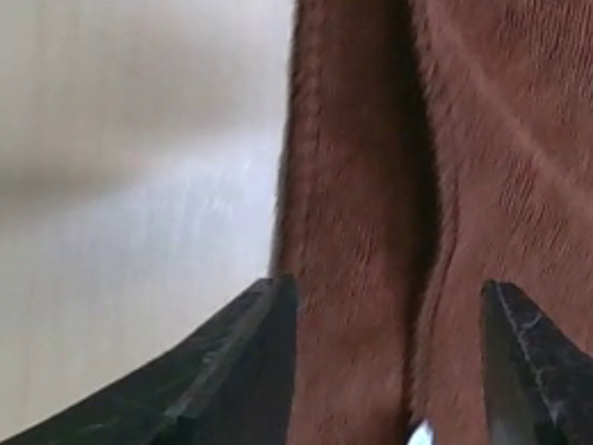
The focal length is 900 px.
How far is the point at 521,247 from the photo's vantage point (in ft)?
0.691

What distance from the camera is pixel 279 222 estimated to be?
0.630 feet

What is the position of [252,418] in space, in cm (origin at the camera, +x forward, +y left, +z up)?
(12.2, 0.6, -2.6)

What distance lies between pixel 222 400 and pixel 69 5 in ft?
0.289

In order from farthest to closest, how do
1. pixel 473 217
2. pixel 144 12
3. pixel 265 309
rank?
pixel 473 217, pixel 144 12, pixel 265 309

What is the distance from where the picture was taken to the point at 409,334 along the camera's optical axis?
0.211 meters

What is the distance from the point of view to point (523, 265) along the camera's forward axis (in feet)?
0.700

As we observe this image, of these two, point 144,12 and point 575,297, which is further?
point 575,297

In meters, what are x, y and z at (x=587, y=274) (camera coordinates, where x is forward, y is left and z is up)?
(0.222, -0.075, -0.014)

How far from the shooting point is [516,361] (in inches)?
4.20

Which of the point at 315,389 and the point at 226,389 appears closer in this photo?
the point at 226,389

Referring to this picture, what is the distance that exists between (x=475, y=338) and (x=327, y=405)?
4.0cm

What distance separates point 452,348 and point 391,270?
0.030 meters

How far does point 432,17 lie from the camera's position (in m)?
0.180

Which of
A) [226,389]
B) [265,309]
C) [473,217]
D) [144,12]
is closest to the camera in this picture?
[226,389]

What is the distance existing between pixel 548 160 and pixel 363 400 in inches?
2.82

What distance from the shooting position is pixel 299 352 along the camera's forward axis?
0.202m

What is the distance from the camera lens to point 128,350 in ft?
0.622

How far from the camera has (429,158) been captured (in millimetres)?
195

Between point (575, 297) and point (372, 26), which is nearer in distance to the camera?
point (372, 26)

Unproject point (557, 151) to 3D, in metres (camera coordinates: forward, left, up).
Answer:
(0.205, -0.062, 0.017)

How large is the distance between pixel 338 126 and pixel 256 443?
3.16 inches
